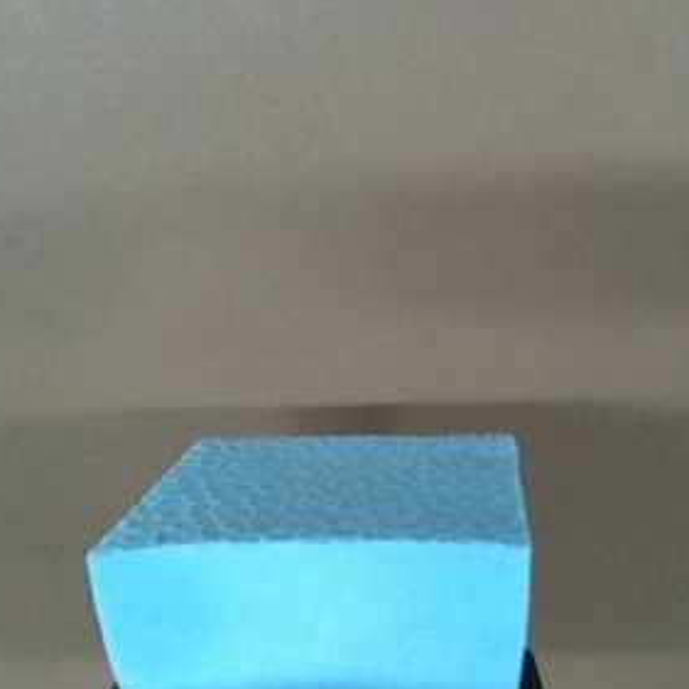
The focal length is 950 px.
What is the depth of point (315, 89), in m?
0.205
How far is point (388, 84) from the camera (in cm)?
20.4
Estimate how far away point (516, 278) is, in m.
0.216
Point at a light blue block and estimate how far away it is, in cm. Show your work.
Pixel: (312, 599)
Opposite edges: (118, 686), (516, 686)
Size in the image = 516 − 118 = 398 px
Actual size ≈ 5.6 cm
Distance = focal length × actual size / size in the image = 950 × 5.6 / 398 = 13.4 cm
